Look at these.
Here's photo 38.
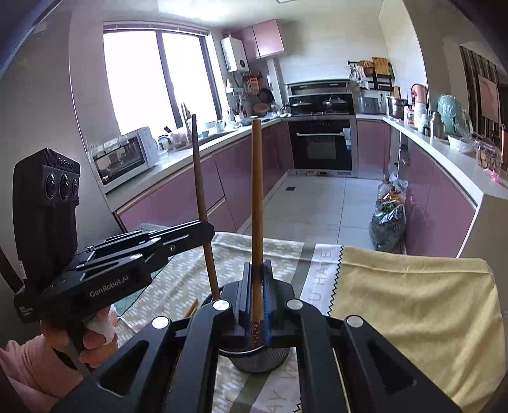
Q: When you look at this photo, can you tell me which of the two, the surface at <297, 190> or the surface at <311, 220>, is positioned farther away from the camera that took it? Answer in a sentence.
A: The surface at <297, 190> is the farther one.
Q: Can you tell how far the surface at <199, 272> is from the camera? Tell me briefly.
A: Estimated at 0.36 m.
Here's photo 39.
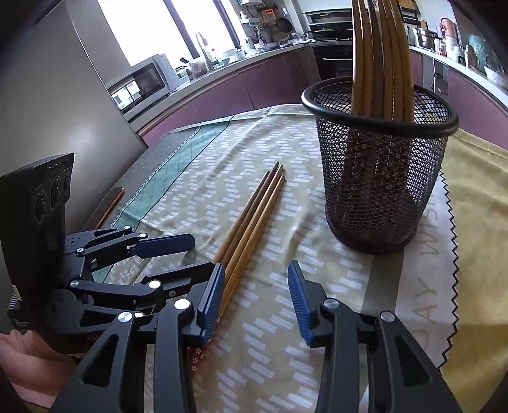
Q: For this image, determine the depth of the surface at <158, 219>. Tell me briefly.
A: Maybe 0.23 m.
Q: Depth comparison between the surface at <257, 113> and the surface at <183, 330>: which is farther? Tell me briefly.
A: The surface at <257, 113>.
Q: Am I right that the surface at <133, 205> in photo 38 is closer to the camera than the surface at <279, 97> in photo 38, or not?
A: Yes
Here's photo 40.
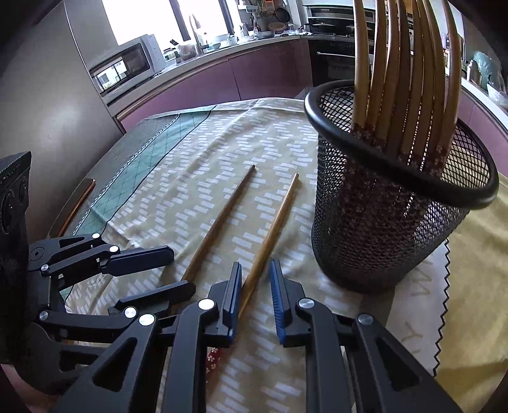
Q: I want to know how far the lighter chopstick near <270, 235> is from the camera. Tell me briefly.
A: About 0.14 m.
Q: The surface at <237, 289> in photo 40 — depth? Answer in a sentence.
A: It's 0.10 m away.
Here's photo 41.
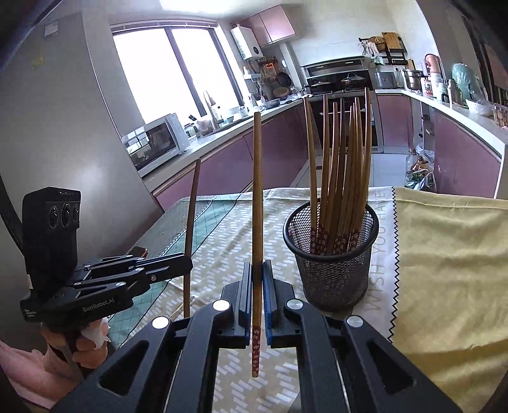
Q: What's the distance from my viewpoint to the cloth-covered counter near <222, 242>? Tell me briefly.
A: Close to 0.37 m.
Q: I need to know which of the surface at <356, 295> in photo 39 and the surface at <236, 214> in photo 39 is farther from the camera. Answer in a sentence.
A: The surface at <236, 214> in photo 39 is deeper.
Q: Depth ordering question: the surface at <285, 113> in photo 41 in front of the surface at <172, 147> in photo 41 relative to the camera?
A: No
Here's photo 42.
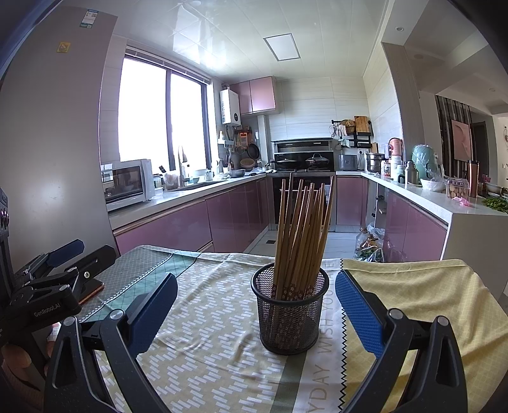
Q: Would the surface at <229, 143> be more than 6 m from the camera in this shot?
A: No
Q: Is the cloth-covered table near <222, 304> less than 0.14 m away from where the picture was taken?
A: No
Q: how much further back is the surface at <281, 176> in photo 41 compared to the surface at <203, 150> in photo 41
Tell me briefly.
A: Roughly 0.70 m farther from the camera.
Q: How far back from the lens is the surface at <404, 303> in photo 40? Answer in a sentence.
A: Its depth is about 0.09 m.
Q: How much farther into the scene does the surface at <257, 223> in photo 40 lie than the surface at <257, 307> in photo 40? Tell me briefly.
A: Around 0.04 m, I think.
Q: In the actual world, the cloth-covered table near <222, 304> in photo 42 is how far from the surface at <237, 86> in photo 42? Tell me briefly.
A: Somewhere around 3.14 m.
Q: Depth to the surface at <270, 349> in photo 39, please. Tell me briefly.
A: Maybe 0.10 m.
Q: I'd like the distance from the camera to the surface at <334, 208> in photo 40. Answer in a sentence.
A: The camera is 0.08 m from the surface at <334, 208> in photo 40.
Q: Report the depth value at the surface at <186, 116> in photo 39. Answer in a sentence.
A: It's 0.74 m away.
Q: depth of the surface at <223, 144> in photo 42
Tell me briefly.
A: Approximately 2.47 m.
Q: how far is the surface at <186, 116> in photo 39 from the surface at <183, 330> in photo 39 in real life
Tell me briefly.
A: ~0.89 m
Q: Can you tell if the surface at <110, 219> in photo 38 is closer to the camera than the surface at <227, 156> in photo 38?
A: Yes
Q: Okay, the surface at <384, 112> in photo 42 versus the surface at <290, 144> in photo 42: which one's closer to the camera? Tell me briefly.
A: Should be the surface at <384, 112> in photo 42.
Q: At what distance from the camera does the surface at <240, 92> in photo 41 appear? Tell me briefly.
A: 2.11 m.
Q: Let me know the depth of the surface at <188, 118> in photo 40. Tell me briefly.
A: Maybe 0.32 m.
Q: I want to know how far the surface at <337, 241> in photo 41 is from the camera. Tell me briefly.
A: Looks like 0.19 m.
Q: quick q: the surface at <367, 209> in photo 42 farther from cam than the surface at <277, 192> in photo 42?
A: No
